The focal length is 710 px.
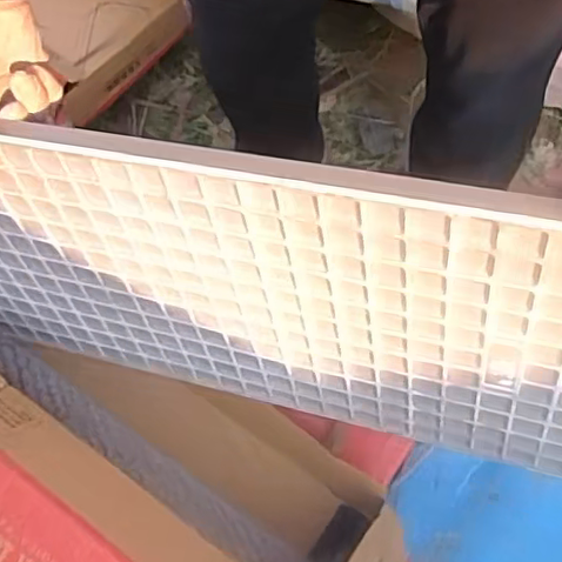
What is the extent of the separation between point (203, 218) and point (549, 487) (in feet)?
2.741

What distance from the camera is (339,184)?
1.317ft

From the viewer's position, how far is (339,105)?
1.298 m

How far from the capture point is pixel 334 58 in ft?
4.364

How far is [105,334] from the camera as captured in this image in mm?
660

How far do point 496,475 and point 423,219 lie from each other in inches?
30.88

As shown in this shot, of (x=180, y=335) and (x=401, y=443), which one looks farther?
(x=401, y=443)

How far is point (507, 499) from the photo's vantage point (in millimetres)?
1052

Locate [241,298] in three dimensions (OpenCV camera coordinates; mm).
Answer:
(-28, 11, 522)

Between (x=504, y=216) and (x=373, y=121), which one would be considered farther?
(x=373, y=121)

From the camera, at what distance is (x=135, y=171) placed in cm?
44.6

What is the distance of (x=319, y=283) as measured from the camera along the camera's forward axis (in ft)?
1.563

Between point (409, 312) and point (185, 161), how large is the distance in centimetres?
17.5

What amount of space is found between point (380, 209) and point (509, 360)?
0.499 feet

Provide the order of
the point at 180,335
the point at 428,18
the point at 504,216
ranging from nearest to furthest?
1. the point at 504,216
2. the point at 180,335
3. the point at 428,18

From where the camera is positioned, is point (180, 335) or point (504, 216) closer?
point (504, 216)

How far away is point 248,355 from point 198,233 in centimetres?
15.6

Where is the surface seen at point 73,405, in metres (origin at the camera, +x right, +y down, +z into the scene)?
(-0.223, 0.132, 0.783)

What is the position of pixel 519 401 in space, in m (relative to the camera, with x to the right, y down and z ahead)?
(0.173, 0.085, 0.507)

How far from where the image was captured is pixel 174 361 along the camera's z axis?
654 mm

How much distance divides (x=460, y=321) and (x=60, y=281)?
0.341m

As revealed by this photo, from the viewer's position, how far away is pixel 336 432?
0.778 metres

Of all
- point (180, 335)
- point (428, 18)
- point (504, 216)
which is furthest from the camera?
point (428, 18)
